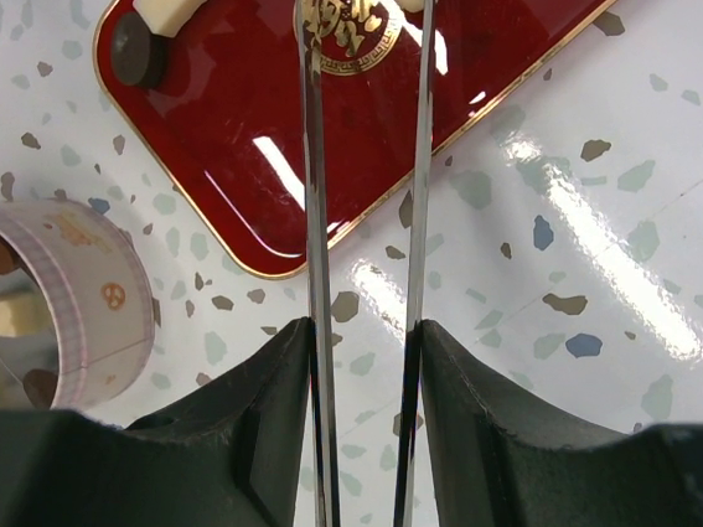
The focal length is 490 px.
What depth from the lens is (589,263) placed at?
219 millimetres

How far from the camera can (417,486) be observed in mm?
263

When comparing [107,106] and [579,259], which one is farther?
[107,106]

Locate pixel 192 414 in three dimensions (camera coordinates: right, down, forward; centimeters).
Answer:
(-2.5, 2.4, 7.7)

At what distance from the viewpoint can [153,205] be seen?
287mm

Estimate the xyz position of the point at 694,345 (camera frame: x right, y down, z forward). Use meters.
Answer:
(0.154, 0.037, 0.210)

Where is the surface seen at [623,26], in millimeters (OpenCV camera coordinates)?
(114, -100, 201)

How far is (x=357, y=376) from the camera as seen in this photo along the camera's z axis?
26.4cm

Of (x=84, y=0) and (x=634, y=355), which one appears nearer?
(x=634, y=355)

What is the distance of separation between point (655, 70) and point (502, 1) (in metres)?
0.071

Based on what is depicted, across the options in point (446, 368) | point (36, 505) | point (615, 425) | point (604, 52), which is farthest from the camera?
point (615, 425)

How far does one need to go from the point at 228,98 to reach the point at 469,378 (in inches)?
8.52

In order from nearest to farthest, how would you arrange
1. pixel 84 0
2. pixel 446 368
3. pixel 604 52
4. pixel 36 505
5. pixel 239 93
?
pixel 36 505
pixel 446 368
pixel 604 52
pixel 239 93
pixel 84 0

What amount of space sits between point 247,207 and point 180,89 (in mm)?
73

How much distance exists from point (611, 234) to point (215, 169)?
0.202m

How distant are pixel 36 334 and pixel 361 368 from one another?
0.721 feet

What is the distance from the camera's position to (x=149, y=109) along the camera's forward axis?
269 mm

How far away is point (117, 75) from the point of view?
0.256 m

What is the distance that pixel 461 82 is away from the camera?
0.223 metres

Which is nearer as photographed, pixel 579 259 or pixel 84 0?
pixel 579 259

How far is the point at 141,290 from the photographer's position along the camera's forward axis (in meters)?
0.291

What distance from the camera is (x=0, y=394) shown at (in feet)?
1.024

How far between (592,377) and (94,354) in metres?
0.251
